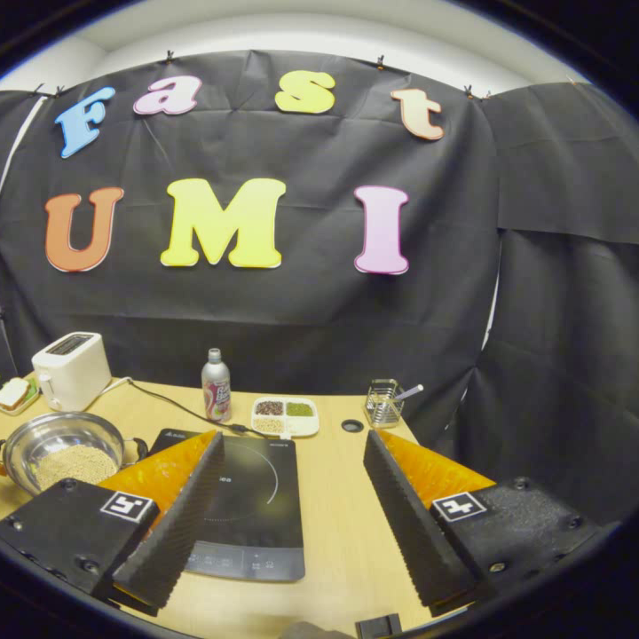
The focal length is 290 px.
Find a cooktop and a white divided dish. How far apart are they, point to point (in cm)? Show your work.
Cooktop: at (267, 507), depth ~ 34.1 cm
White divided dish: at (283, 424), depth ~ 61.0 cm
Difference across the image ~ 5.2 cm
Depth difference = 61.0 - 34.1 = 26.9 cm
Distance = sqrt(difference across the image**2 + depth difference**2) = sqrt(5.2**2 + 26.9**2) = 27.4 cm
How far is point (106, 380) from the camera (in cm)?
70.7
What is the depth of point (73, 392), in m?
0.52
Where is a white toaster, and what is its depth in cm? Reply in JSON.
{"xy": [70, 362], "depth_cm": 50.8}
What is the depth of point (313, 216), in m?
0.73
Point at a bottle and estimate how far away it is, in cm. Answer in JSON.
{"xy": [216, 374], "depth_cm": 58.3}
